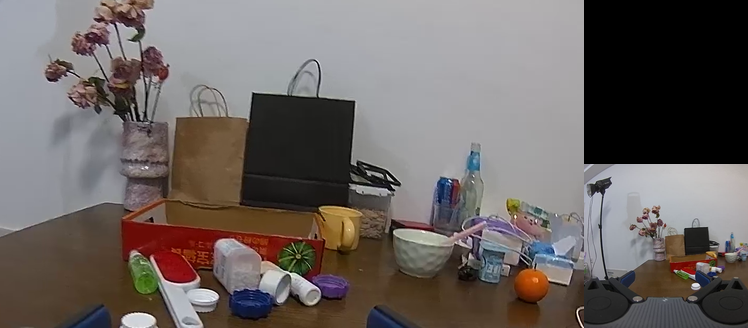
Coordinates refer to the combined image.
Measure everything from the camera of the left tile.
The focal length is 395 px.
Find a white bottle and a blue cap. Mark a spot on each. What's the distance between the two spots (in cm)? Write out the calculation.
White bottle: at (236, 263), depth ≈ 52.7 cm
Blue cap: at (251, 303), depth ≈ 47.4 cm
Gap across the image ≈ 4.6 cm
Depth gap = 52.7 − 47.4 = 5.3 cm
Distance = √(gap across the image² + depth gap²) = √(4.6² + 5.3²) = 7.0 cm
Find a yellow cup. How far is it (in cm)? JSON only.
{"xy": [339, 228], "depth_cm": 78.7}
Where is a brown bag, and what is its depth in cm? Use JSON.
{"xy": [207, 158], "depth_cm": 101.5}
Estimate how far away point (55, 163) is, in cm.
119.5
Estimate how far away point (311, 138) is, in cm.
90.8
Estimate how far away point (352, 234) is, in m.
0.752
